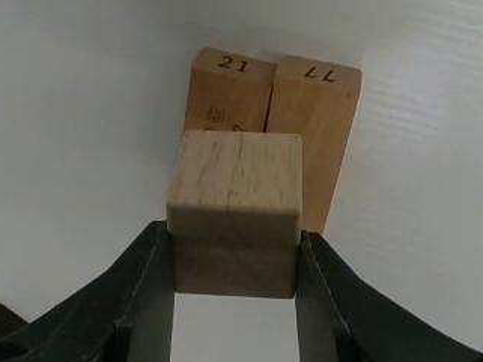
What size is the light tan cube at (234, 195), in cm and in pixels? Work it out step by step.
True span ~ 3.9 cm
Edge pixels: (230, 294), (238, 132)
Apparent span = sqrt((238 - 230)**2 + (294 - 132)**2) = 162 px
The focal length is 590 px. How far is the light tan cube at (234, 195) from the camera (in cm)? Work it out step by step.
Depth = focal length * true span / apparent span = 590 * 3.9 / 162 = 14.2 cm
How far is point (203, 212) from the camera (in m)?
0.13
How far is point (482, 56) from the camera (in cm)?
16.6
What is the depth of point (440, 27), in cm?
16.4
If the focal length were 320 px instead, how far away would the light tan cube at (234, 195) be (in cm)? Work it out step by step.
Depth = focal length * true span / apparent span = 320 * 3.9 / 162 = 7.7 cm
